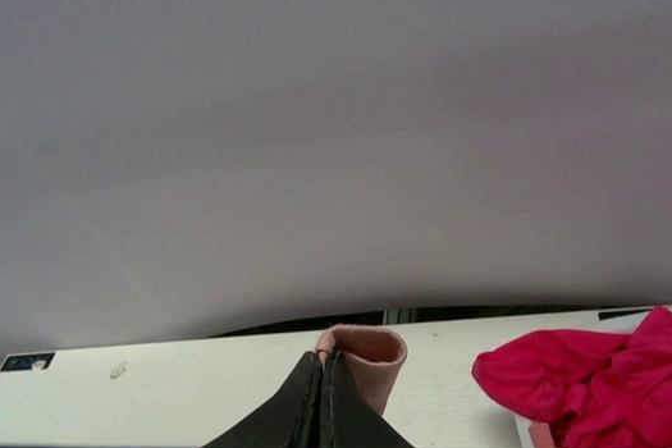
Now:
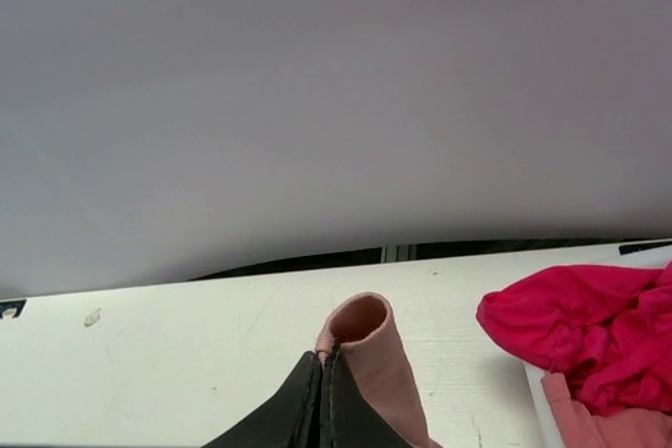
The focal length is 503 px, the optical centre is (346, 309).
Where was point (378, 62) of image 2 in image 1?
[387, 157]
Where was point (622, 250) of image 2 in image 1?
[601, 316]
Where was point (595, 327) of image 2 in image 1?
[576, 383]
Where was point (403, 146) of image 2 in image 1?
[408, 225]
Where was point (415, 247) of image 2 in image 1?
[415, 311]
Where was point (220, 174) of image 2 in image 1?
[246, 245]
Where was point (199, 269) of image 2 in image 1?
[218, 327]
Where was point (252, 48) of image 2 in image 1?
[283, 144]
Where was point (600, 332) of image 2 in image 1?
[580, 388]
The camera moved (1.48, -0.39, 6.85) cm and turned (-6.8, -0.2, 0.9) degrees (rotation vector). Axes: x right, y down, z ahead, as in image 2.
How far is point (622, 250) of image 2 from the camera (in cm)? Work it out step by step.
Match in image 1: (601, 316)
Lens distortion: small
Corrected for the turn = (601, 316) rotated by (6.8, 0.2, -0.9) degrees = (604, 252)
Parallax in x = 604 - 622 = -18 px
Pixels from centre = 604 - 346 = 258 px
Depth = (focal length * move right - pixels from centre * move ahead) / parallax = (503 * 1.48 - 258 * 6.85) / (-18) = (744.44 - 1767.3) / (-18) = -1022.86 / (-18) = 56.8 cm
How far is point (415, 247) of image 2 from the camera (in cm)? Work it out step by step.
Match in image 1: (415, 311)
Lens distortion: small
Corrected for the turn = (415, 311) rotated by (6.8, 0.2, -0.9) degrees = (417, 250)
Parallax in y = 250 - 247 = 3 px, too small to triangulate
Depth: about 66.6 cm
